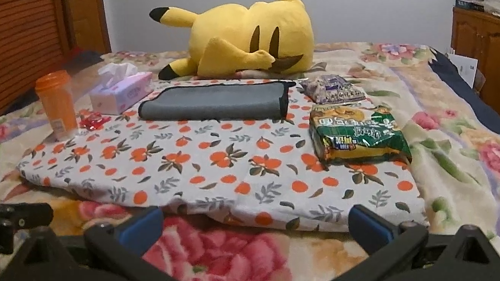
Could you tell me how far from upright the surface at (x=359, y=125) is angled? About 86 degrees
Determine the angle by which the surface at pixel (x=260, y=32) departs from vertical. About 24 degrees
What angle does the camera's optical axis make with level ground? About 29 degrees
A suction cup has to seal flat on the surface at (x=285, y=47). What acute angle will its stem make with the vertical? About 86 degrees
